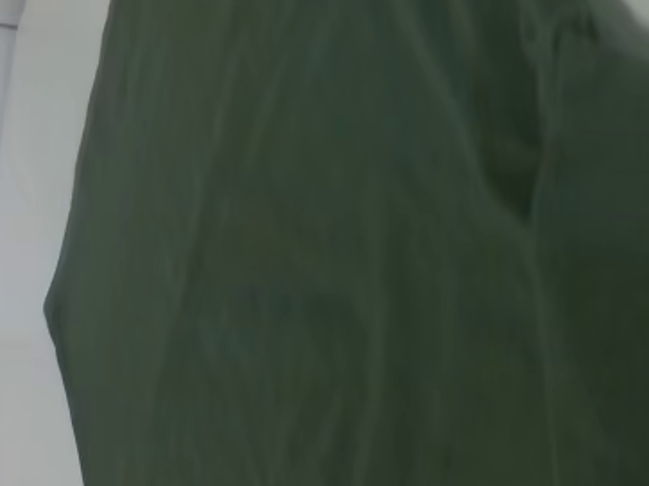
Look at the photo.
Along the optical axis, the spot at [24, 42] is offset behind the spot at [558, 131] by 73 centimetres.
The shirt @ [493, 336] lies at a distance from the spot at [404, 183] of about 7 centimetres.
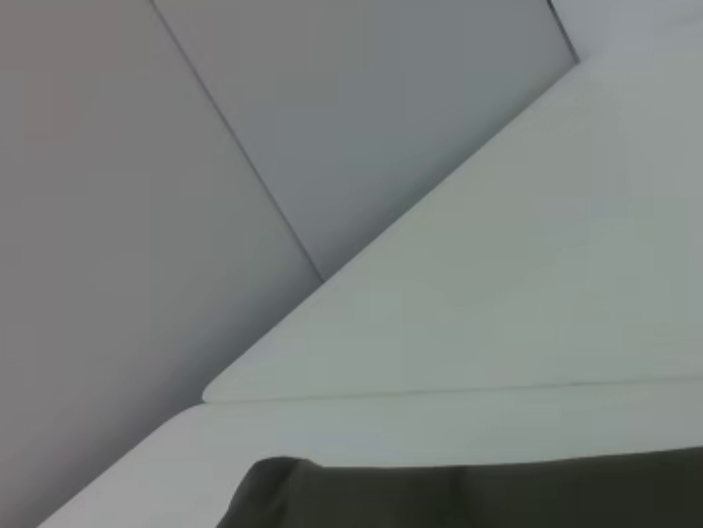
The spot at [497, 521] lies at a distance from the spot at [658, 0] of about 77 centimetres.
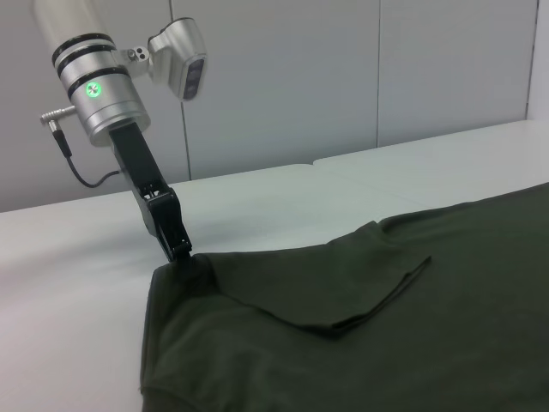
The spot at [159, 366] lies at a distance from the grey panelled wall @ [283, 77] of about 67 centimetres.
